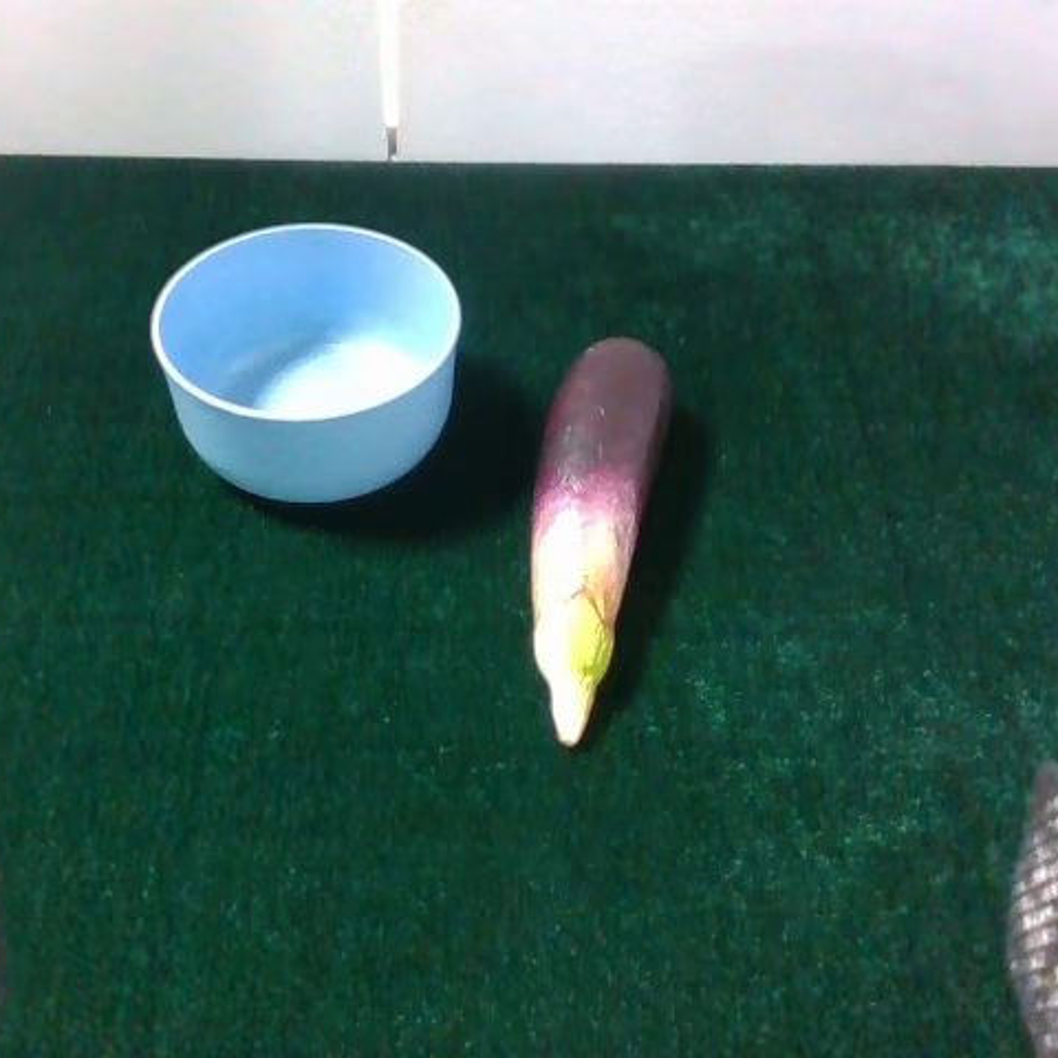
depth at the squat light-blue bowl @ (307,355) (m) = 0.547
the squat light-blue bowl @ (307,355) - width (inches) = 4.2
